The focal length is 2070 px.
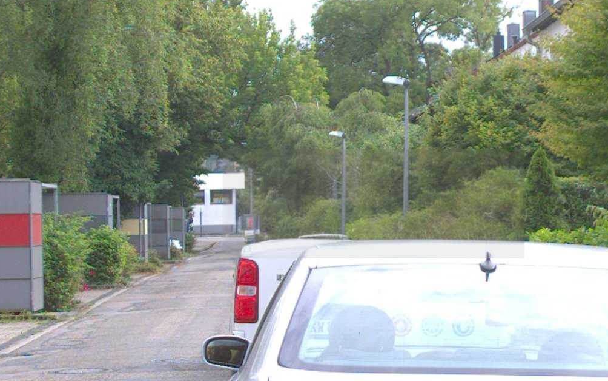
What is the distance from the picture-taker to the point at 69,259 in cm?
3828

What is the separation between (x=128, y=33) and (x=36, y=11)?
232 centimetres

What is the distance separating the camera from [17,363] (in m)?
24.4

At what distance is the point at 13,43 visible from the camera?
47.5 meters

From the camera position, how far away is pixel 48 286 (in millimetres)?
35037

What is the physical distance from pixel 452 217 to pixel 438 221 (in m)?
0.10

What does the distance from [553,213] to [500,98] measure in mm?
11308

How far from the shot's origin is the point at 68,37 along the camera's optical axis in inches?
2015

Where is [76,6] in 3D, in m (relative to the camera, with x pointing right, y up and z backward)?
(-5.45, 4.37, -49.94)

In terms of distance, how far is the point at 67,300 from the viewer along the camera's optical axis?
126ft

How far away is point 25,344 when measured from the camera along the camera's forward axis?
28.1 metres

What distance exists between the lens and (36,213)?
35.1m

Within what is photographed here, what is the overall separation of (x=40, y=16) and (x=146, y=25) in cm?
519

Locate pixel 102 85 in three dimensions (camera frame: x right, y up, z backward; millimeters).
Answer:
(-4768, 2459, -49119)

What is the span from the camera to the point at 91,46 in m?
50.7

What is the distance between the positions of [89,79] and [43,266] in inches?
676

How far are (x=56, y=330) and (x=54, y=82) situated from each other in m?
18.9

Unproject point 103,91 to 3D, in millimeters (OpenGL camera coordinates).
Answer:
(-4745, 2313, -49215)
